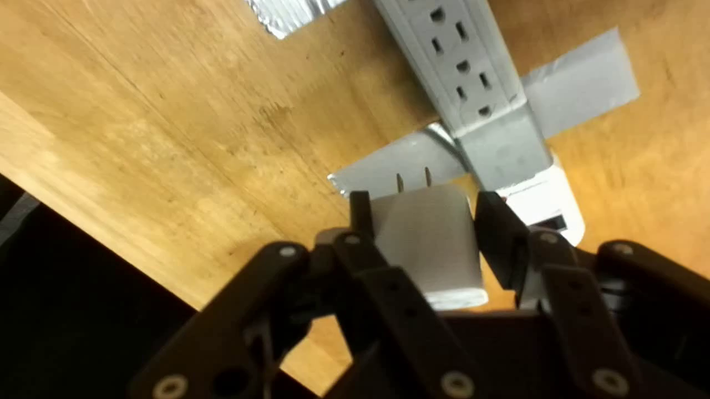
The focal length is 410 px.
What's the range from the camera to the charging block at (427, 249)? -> 0.154 m
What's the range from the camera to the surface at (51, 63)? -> 0.248 m
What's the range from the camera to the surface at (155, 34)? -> 0.232 m
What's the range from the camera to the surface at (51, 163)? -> 0.299 m
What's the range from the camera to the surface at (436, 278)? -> 0.149 m
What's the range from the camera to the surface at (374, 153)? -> 0.275 m
